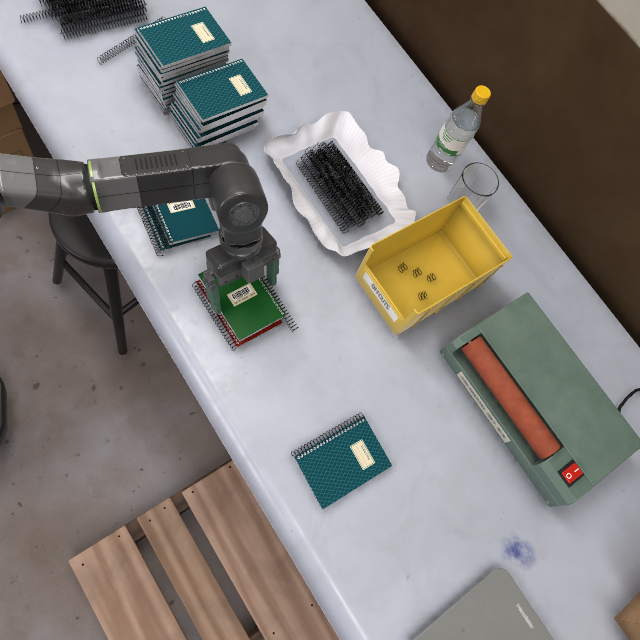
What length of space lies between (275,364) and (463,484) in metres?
0.397

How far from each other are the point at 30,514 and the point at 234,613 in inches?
24.00

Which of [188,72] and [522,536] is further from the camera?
[188,72]

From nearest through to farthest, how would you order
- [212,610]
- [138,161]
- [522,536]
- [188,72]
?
[138,161] → [522,536] → [188,72] → [212,610]

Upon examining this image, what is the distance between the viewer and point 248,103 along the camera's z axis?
3.640ft

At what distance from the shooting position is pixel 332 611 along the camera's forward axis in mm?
922

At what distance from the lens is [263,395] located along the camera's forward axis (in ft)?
3.311

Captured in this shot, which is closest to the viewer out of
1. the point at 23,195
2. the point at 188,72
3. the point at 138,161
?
the point at 23,195

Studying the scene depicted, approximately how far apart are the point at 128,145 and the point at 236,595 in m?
1.190

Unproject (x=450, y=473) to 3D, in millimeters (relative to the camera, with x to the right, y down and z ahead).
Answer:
(233, 274, 1027)

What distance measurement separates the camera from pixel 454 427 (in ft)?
3.476

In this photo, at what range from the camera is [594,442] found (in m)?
1.016

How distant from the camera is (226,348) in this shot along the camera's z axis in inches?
40.39

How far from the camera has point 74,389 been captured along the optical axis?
1679 mm

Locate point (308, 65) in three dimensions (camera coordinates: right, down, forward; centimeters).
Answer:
(-2.6, -57.4, 129.9)

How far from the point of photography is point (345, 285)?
1119mm

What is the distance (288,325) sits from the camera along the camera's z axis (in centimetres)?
106.5

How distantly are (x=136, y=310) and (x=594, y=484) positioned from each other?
1359mm

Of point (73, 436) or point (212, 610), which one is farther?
point (73, 436)

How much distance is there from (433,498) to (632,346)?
559 millimetres

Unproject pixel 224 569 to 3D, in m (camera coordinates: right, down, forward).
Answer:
(-0.264, 0.689, 1.589)

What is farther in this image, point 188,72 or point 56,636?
point 56,636

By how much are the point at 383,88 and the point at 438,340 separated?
61.1cm
